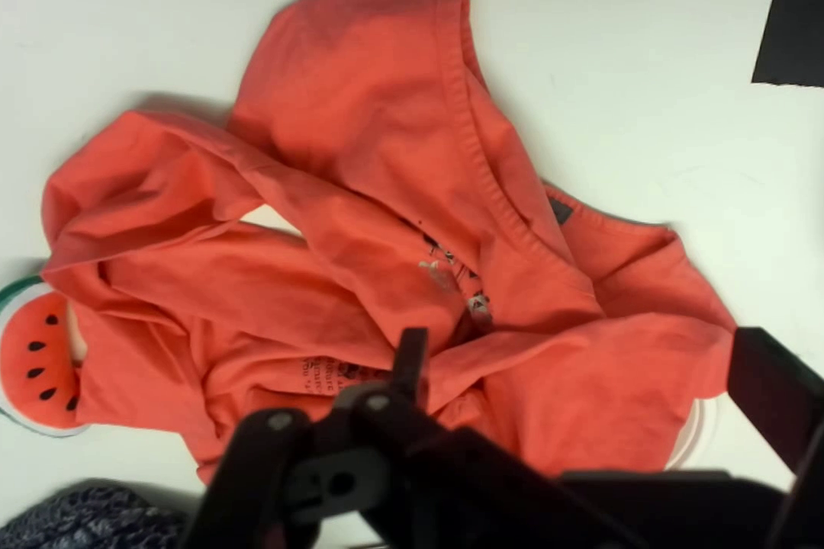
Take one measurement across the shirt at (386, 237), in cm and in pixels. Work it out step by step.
True size ≈ 37.7 cm
Endpoints: (49, 245), (674, 232)
Apparent size = sqrt((674 - 49)^2 + (245 - 232)^2) = 625 px
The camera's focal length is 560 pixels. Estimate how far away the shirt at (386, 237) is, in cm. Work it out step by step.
Distance = focal length * true size / apparent size = 560 * 37.7 / 625 = 33.8 cm
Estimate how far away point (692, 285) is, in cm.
35.2
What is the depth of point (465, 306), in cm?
35.4
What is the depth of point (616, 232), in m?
0.349
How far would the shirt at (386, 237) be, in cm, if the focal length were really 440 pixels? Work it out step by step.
Distance = focal length * true size / apparent size = 440 * 37.7 / 625 = 26.5 cm
